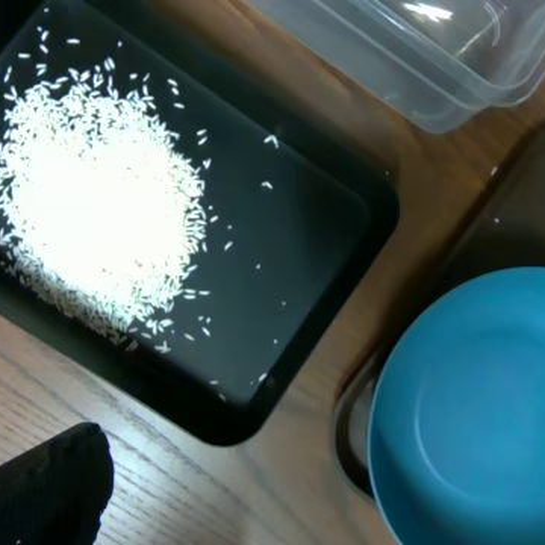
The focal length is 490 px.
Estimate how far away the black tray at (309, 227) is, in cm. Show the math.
Physical span ≈ 20.3 cm
Edge pixels: (21, 324), (205, 50)
Span in pixels = √((205 - 21)² + (324 - 50)²) = 330 px
Distance = focal length · physical span / span in pixels = 490 · 20.3 / 330 = 30.1 cm
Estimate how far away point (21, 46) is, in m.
0.303
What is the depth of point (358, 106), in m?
0.333
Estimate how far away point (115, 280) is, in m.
0.307
